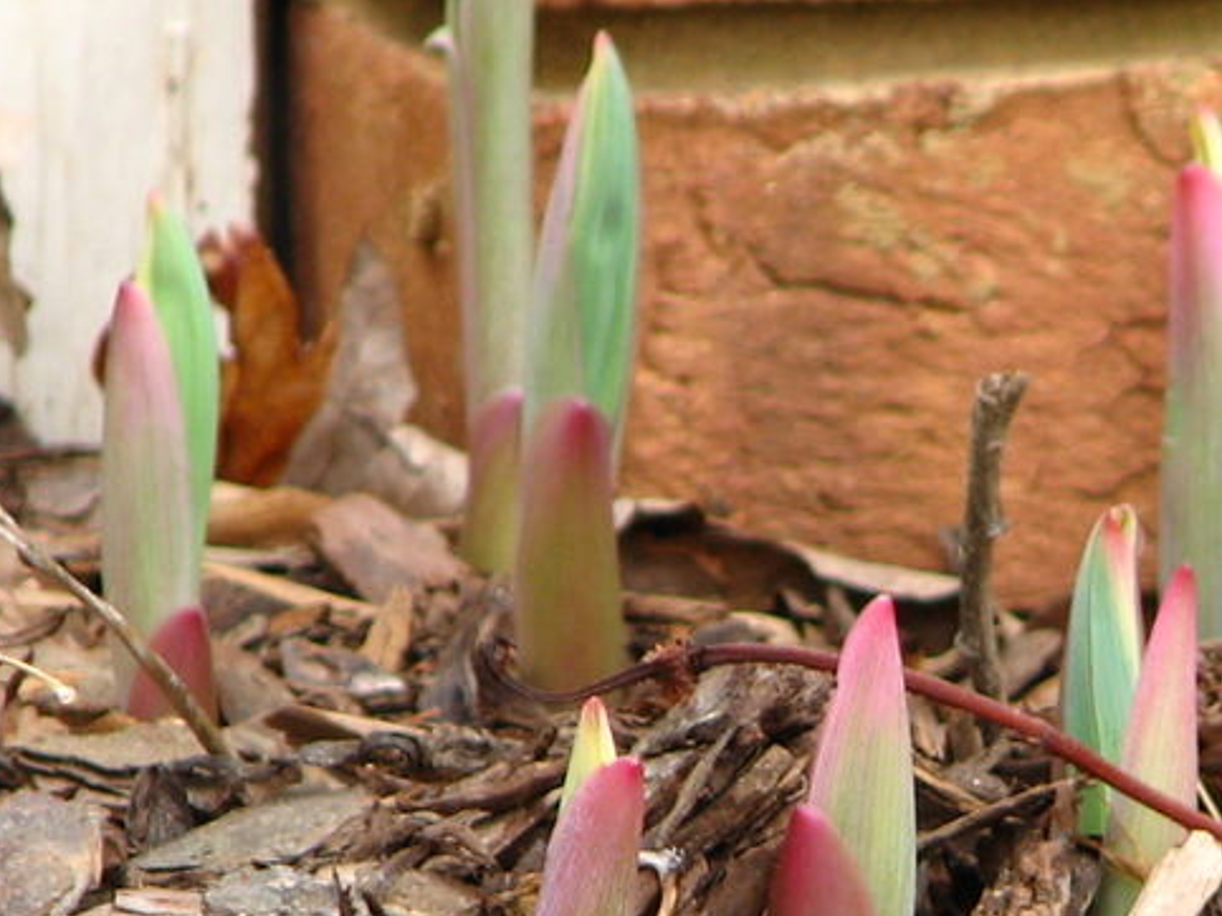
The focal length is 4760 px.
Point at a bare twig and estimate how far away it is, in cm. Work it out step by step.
Pixel: (985, 527)
Endpoints: (977, 689), (995, 375)
Size in pixels = √((995 - 977)² + (689 - 375)²) = 315 px
Actual size ≈ 2.9 cm
Distance = focal length × actual size / size in pixels = 4760 × 2.9 / 315 = 43.8 cm
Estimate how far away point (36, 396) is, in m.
0.531
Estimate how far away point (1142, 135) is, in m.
0.499
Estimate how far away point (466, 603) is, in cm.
46.9
